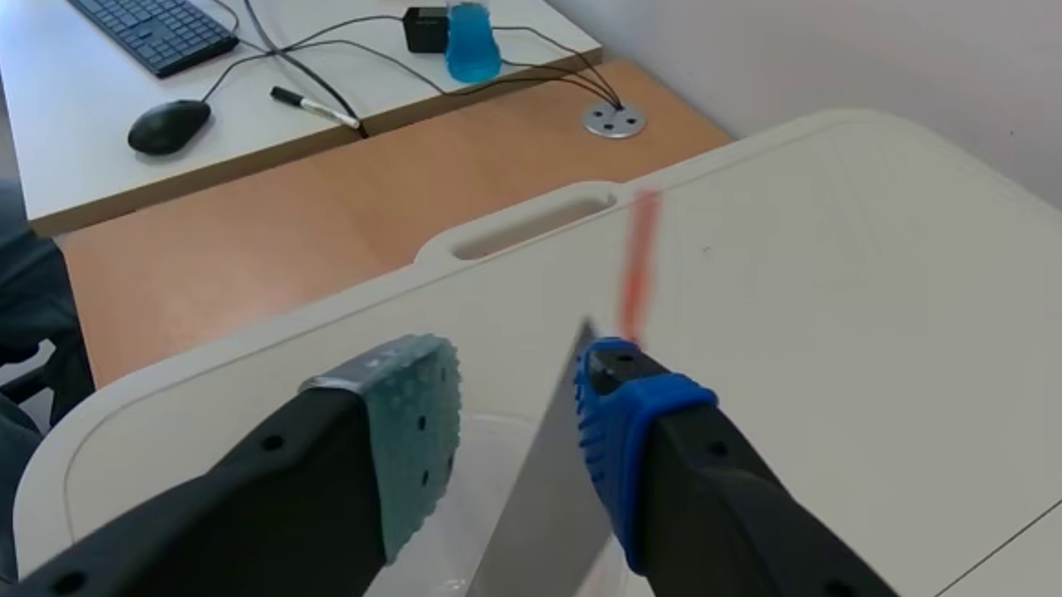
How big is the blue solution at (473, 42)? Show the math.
Real size ≈ 8.7 cm
Endpoints: (473, 4), (473, 81)
Apparent size = 81 − 4 = 77 px
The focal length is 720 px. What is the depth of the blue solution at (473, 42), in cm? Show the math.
Distance from the camera = focal length × real size / apparent size = 720 × 8.7 / 77 = 81.4 cm
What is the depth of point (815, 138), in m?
0.466
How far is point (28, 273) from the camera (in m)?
1.015
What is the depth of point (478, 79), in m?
0.887
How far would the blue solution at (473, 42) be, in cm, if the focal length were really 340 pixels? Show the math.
Distance from the camera = focal length × real size / apparent size = 340 × 8.7 / 77 = 38.4 cm
